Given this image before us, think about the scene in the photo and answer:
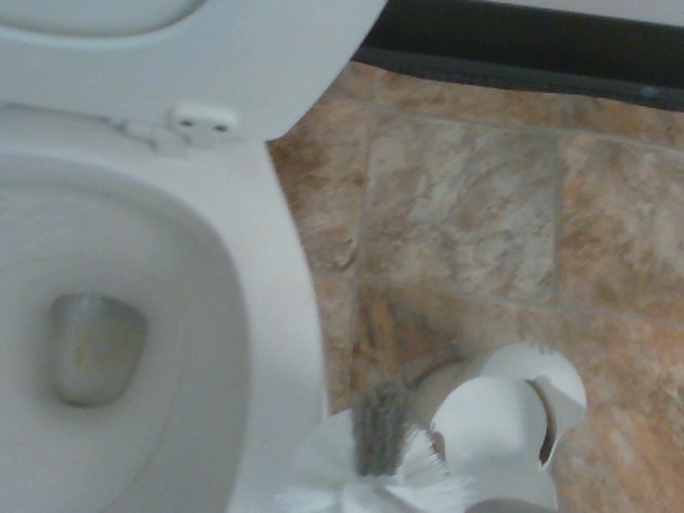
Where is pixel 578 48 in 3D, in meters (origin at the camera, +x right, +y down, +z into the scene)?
(0.254, -0.225, 1.079)

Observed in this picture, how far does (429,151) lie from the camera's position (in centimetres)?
104.2

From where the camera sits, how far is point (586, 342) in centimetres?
97.9

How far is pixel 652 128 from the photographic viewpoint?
109.5cm

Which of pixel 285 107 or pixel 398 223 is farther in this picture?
pixel 398 223

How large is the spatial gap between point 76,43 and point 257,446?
0.805ft

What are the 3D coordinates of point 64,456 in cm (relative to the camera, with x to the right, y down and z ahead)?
(-21.1, 15.3, 75.9)

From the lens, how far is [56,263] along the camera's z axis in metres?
0.753

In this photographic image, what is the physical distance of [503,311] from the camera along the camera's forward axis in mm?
982

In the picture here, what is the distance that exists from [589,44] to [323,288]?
398 mm

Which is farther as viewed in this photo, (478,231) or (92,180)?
(478,231)

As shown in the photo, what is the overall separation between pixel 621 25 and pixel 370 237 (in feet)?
1.128

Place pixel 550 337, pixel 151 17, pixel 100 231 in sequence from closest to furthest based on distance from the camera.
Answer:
pixel 151 17, pixel 100 231, pixel 550 337

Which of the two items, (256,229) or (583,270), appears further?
(583,270)

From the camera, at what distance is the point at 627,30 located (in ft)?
3.441

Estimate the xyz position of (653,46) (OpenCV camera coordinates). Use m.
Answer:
(0.330, -0.224, 1.071)

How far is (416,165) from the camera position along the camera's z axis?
1035mm

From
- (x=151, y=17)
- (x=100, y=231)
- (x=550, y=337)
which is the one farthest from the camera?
(x=550, y=337)

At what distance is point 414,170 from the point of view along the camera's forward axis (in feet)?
3.389

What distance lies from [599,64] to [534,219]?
20.9 centimetres

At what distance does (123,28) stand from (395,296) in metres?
0.530

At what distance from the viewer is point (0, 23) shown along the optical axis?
0.491 meters

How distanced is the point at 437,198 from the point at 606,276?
7.16 inches
